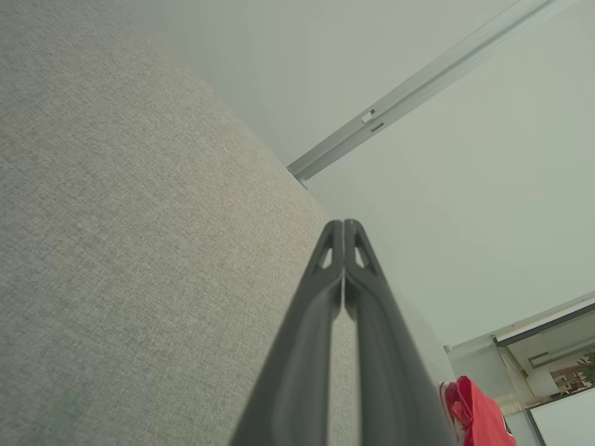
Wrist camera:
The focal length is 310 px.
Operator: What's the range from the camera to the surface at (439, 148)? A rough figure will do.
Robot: 0.73m
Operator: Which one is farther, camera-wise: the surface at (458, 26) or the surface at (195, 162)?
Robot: The surface at (458, 26)
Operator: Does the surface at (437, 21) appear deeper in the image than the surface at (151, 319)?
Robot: Yes
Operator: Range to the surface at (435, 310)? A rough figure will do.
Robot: 1.08m
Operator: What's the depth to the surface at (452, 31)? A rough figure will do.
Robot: 0.57m
